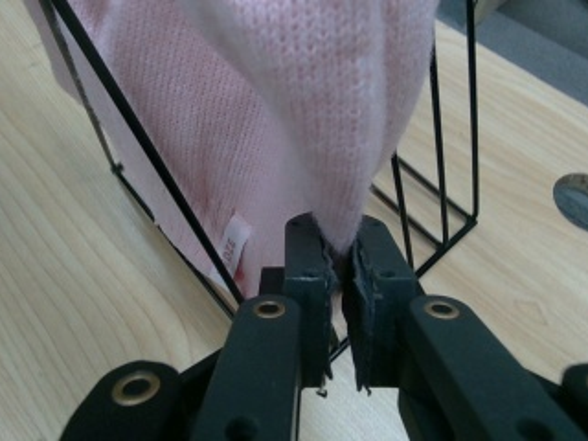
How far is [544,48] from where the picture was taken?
4.008 ft

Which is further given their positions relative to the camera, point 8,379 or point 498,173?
point 498,173

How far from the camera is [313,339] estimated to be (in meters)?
0.08

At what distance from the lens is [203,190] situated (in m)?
0.16

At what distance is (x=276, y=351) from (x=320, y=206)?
39 mm

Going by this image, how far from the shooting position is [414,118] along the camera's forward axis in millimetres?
302

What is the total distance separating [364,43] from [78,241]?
0.24 meters

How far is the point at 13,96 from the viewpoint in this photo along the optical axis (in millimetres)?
310

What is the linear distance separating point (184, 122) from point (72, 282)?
5.88 inches

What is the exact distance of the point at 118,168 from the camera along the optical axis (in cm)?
27.6

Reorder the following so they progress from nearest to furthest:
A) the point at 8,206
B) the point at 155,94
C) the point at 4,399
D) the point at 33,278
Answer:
the point at 155,94 → the point at 4,399 → the point at 33,278 → the point at 8,206

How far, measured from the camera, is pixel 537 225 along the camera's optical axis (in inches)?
10.25

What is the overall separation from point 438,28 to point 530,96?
4.06 inches

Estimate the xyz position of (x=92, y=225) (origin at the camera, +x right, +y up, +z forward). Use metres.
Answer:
(-0.128, -0.003, 0.256)

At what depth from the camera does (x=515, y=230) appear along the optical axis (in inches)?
10.16

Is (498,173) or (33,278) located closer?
(33,278)

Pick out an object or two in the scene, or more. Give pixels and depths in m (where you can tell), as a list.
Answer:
- hem (337, 245): 0.094 m
- white label (232, 241)

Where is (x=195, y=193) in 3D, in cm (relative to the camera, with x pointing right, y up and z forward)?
(-4.0, 1.1, 16.3)
